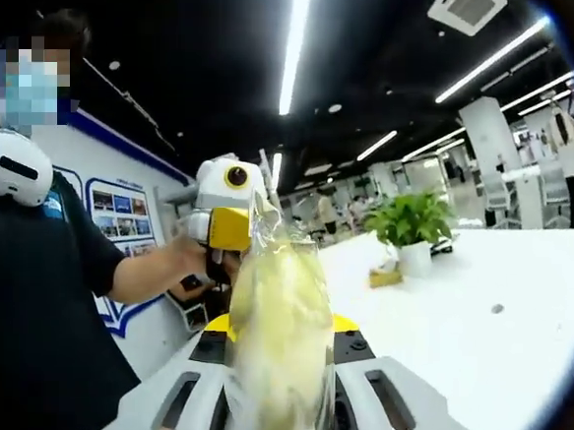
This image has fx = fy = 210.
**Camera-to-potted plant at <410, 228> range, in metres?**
Roughly 0.64 m

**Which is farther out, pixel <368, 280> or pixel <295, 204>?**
Pixel <295, 204>

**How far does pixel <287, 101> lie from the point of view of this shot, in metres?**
Roughly 2.45 m

